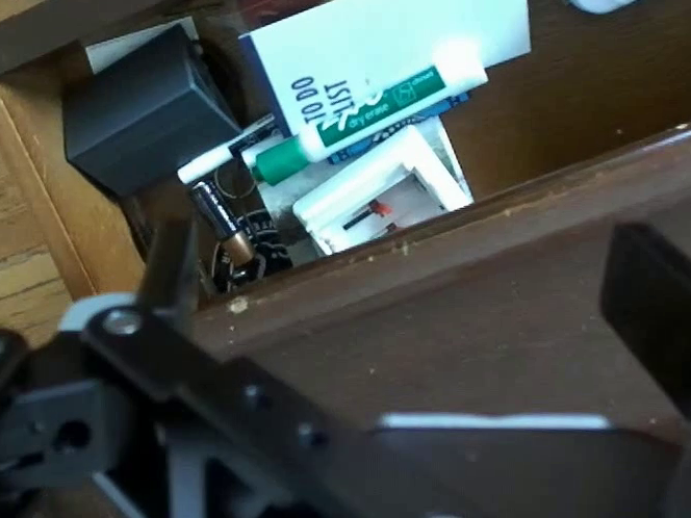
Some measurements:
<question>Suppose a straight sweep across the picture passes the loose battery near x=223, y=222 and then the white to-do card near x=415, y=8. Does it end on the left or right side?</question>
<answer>right</answer>
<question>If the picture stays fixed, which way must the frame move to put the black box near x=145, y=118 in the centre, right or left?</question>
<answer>left</answer>
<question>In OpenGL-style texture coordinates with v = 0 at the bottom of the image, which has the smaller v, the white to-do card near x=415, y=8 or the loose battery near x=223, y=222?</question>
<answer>the loose battery</answer>
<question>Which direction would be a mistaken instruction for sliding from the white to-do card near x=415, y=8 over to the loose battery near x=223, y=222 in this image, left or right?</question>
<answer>right</answer>
